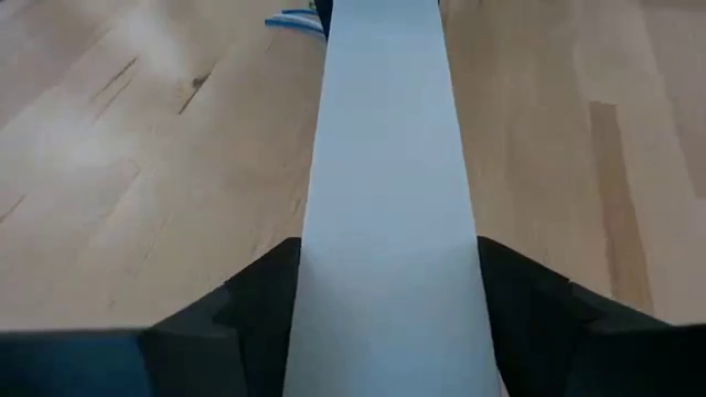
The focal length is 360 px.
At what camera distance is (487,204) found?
0.17 m

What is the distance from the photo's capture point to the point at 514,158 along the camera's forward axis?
182 millimetres

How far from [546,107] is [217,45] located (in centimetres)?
21.0

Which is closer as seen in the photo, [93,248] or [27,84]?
[93,248]

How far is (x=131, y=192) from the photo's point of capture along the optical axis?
17.2 cm

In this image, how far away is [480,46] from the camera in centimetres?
23.6

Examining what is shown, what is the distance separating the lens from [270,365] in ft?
0.27

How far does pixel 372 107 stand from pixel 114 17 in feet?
0.82

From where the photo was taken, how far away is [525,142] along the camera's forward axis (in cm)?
18.7

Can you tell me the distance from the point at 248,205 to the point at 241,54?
12.1 centimetres

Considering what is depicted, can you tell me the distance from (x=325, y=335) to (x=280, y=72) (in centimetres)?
18.2

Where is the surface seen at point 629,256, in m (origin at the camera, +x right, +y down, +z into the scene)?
(0.117, 0.024, 0.151)

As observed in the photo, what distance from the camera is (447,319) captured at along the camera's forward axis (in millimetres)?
87

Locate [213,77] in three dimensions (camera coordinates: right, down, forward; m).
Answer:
(-0.087, -0.076, 0.221)

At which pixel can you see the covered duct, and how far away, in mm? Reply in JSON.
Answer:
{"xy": [330, 275], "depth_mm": 94}

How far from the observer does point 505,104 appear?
0.20 metres

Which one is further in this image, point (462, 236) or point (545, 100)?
point (545, 100)

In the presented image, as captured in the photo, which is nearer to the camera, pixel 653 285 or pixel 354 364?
pixel 354 364
